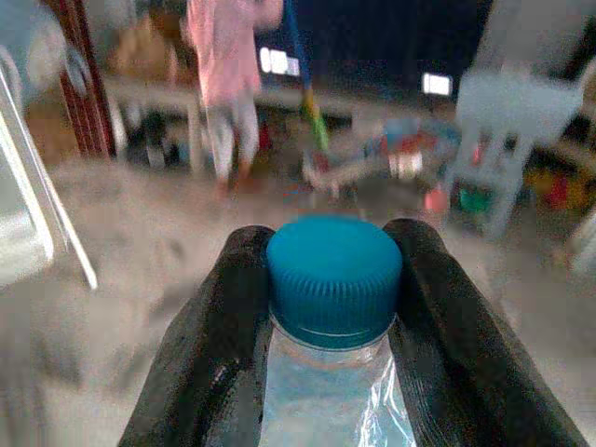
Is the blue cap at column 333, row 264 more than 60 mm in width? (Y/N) N
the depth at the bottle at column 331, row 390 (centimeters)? 10.3 cm
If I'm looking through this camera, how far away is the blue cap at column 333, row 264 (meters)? 0.074 m
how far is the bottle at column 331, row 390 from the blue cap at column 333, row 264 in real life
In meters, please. 0.048 m
